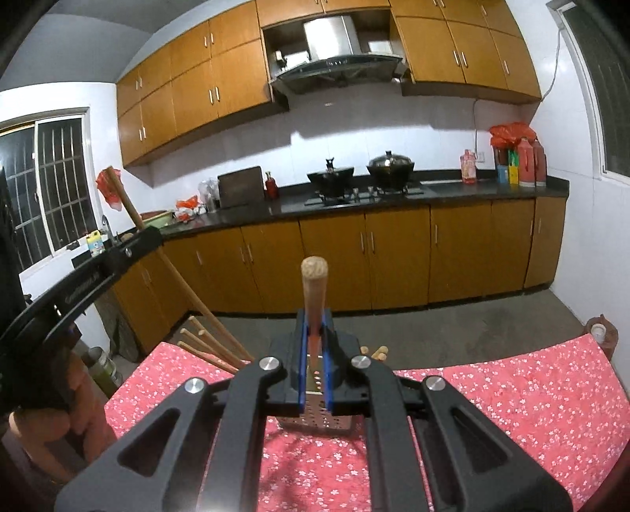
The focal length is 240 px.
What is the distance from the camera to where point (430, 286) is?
4.615ft

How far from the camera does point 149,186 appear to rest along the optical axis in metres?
2.06

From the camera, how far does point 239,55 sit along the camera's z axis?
1.18m

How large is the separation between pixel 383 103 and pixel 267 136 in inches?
37.28

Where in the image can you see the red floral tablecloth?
(512, 398)

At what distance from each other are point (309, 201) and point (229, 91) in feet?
3.21

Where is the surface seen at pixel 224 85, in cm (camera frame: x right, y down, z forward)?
(-62.3, -119.2, 128.5)

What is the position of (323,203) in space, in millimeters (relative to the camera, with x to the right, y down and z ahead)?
(53, -327, 1447)

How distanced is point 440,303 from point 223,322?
5.268 feet

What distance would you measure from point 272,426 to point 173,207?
2405mm

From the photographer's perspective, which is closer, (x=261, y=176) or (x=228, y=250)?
(x=228, y=250)

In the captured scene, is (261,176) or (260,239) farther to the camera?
(261,176)

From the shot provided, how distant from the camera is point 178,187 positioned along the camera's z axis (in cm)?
205.8

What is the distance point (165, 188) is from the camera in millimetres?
2089

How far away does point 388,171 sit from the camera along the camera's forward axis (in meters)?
1.38

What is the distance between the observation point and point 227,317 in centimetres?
181.8

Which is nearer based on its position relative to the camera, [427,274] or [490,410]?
[490,410]

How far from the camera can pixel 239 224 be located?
1.45m
